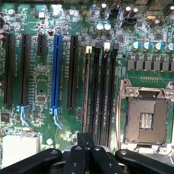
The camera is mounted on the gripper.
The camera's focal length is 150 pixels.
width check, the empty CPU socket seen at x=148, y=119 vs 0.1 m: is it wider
no
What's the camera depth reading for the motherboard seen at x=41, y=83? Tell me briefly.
Close to 0.197 m.
